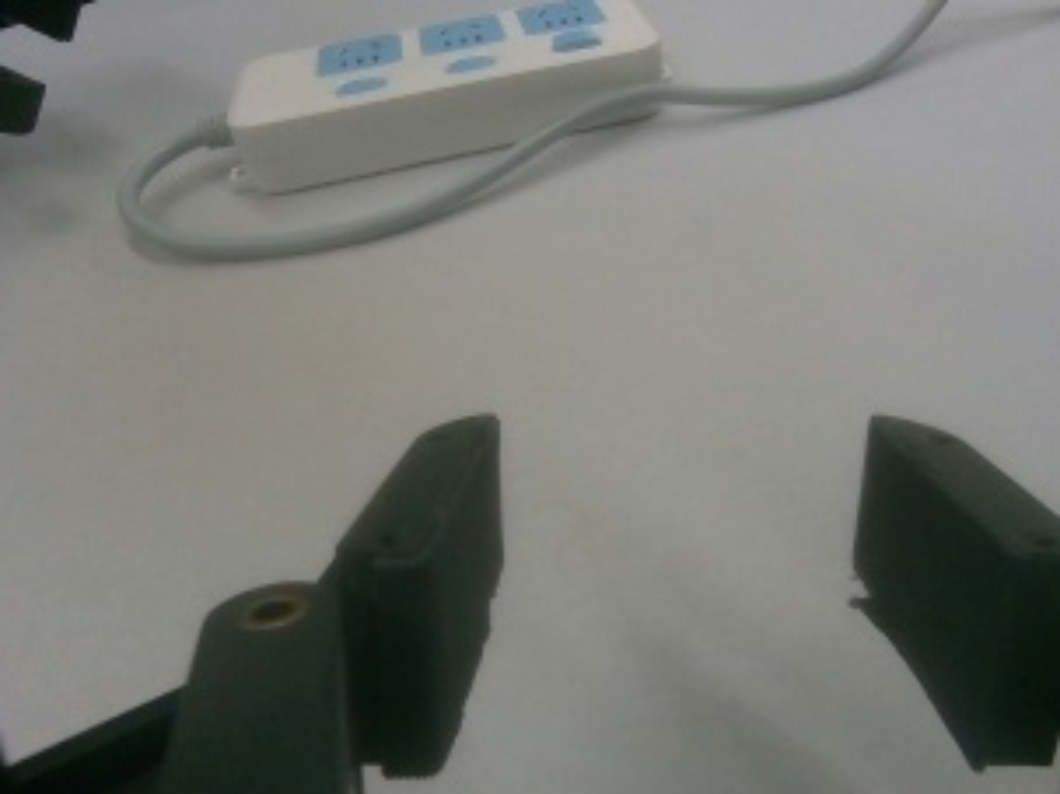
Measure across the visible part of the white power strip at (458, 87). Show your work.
Real size ≈ 16.0 cm
Opposite edges: (233, 132), (659, 47)
Size in pixels = √((659 - 233)² + (132 - 47)²) = 434 px
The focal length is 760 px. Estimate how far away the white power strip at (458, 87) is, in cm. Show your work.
Distance = focal length × real size / size in pixels = 760 × 16.0 / 434 = 28.0 cm
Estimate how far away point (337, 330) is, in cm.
23.2
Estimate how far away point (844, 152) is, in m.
0.278
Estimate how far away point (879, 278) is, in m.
0.227
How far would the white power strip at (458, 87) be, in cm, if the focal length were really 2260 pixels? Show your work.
Distance = focal length × real size / size in pixels = 2260 × 16.0 / 434 = 83.3 cm
